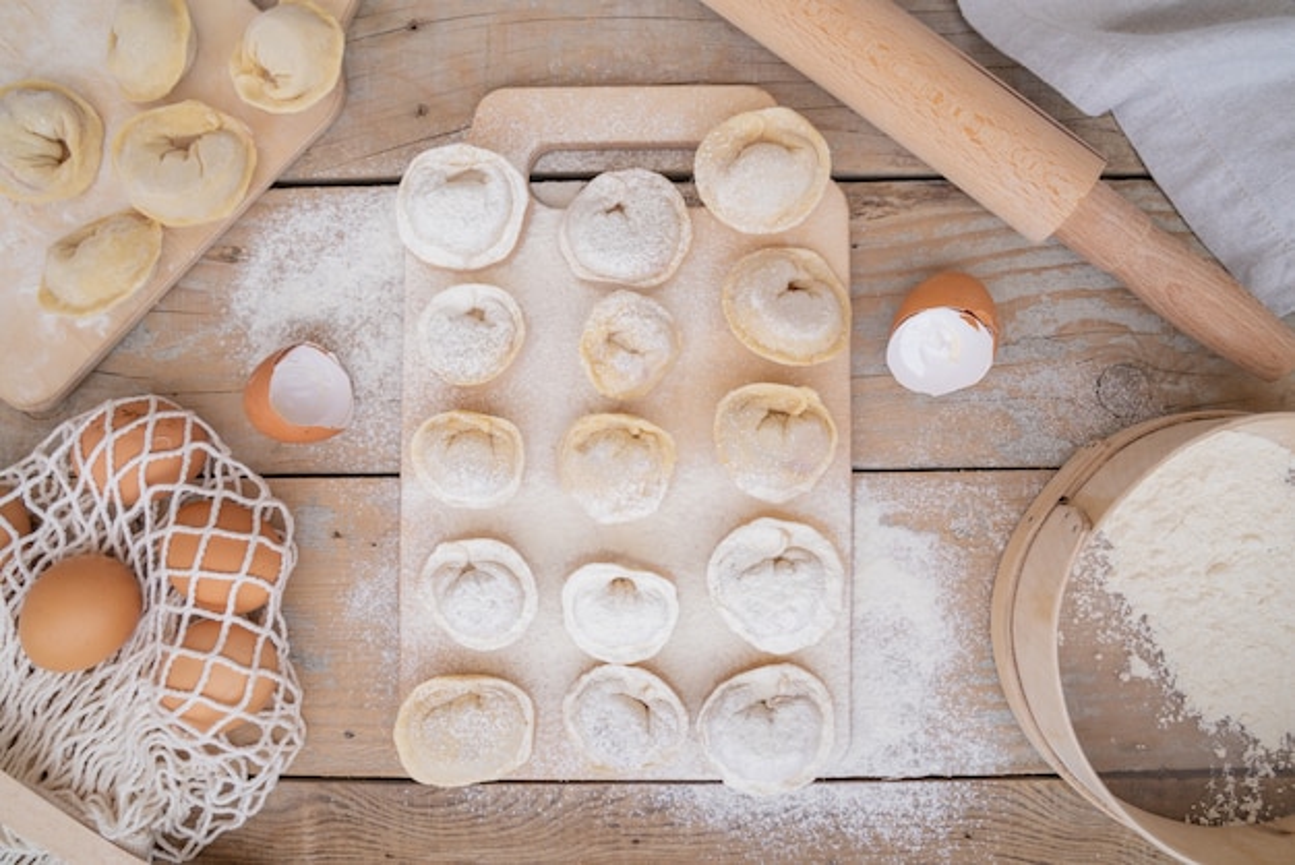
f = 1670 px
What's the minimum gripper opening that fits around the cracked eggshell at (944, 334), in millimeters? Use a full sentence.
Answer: The real-world width of the cracked eggshell at (944, 334) is close to 45mm.
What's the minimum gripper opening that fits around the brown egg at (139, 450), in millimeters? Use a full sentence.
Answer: The real-world width of the brown egg at (139, 450) is close to 41mm.
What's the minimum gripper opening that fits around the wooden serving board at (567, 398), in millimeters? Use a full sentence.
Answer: The real-world width of the wooden serving board at (567, 398) is close to 188mm.
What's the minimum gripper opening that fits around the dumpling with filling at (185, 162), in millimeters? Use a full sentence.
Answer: The real-world width of the dumpling with filling at (185, 162) is close to 53mm.
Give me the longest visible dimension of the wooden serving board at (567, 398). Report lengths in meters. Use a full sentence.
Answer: The physical length of the wooden serving board at (567, 398) comes to roughly 0.292m.
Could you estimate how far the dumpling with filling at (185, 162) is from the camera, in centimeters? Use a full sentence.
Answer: The dumpling with filling at (185, 162) has a depth from the camera of 70.1cm.
